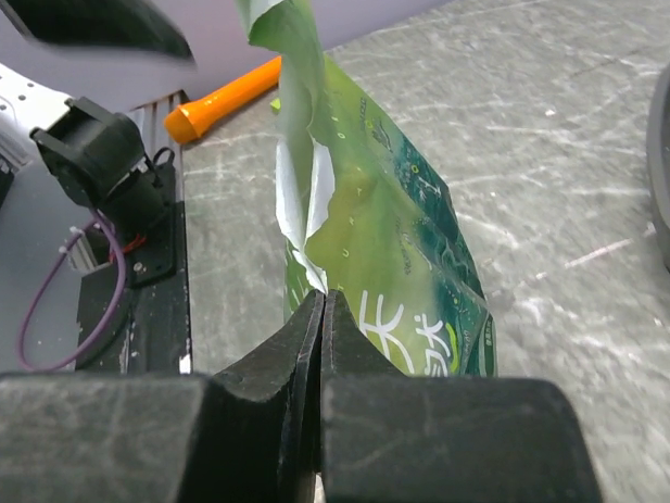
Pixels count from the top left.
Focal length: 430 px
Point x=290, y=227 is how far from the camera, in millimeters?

141 mm.

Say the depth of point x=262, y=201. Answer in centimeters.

49.9 cm.

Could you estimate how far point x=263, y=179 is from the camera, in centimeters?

52.2 cm.

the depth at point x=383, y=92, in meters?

0.567 m.

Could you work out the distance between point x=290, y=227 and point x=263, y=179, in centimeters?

39.6 cm.

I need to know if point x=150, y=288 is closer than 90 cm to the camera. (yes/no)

Yes.

